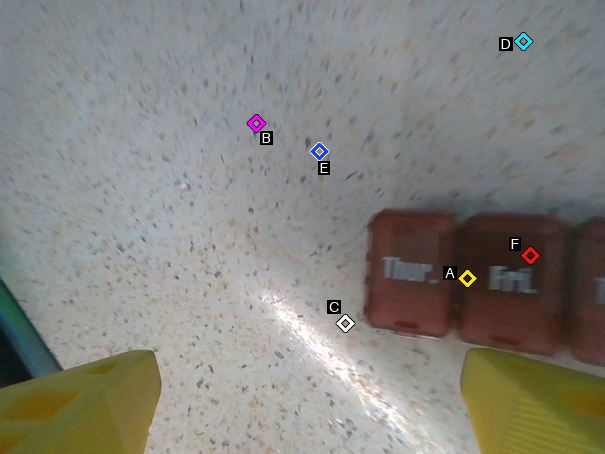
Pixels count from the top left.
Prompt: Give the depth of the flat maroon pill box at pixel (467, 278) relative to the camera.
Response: ~4.5 in.

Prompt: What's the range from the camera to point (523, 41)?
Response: ~5.0 in.

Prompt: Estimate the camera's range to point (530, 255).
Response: ~4.1 in.

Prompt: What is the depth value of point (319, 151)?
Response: ~6.2 in.

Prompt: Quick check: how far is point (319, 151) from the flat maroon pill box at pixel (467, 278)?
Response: ~3.1 in.

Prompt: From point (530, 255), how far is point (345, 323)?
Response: ~2.8 in.

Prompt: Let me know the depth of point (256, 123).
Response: ~6.7 in.

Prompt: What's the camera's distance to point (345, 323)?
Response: ~5.8 in.

